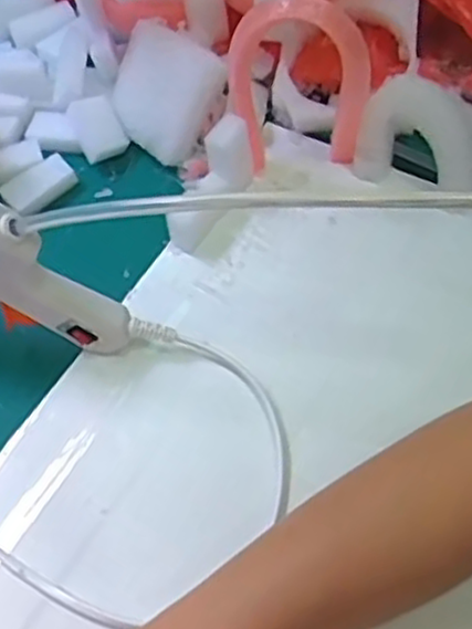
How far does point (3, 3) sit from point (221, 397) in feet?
1.23

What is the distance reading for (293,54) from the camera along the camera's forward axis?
1.668ft

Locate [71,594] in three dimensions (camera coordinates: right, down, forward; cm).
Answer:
(-7.6, 12.9, 37.0)

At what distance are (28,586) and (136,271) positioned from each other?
0.19 m

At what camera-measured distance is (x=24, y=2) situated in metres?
0.59

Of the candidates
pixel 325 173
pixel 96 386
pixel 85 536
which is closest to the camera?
pixel 85 536

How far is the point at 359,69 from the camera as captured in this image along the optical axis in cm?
42.6

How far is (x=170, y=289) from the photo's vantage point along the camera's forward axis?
1.509 ft

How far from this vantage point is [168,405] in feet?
1.38

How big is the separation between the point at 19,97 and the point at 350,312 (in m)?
0.28

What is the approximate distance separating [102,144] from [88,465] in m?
0.23

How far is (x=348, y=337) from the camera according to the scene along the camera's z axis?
0.44 meters

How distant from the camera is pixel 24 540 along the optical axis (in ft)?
1.27

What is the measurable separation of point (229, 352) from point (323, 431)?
6.5cm

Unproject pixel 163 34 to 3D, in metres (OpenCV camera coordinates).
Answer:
(-0.049, -0.186, 0.505)

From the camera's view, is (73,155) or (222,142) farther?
(73,155)

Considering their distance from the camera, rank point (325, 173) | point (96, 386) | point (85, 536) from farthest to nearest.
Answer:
point (325, 173)
point (96, 386)
point (85, 536)

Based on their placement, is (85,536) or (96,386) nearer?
(85,536)

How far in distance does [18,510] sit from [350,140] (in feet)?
0.94

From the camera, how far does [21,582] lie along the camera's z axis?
14.74 inches

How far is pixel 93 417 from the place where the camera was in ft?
1.38

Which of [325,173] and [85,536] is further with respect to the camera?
[325,173]

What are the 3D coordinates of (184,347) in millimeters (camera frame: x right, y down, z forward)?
(-29, 18, 433)
